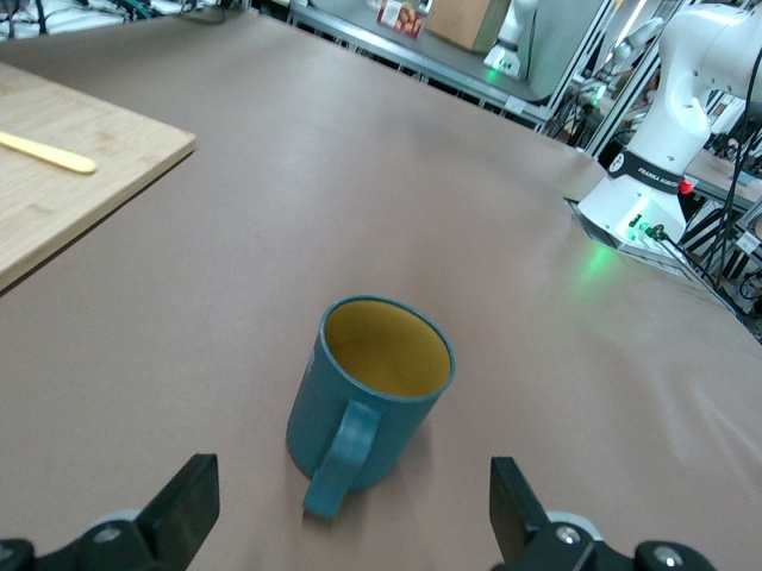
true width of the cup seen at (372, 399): 70 mm
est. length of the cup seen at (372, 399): 117 mm
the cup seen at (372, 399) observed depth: 223 mm
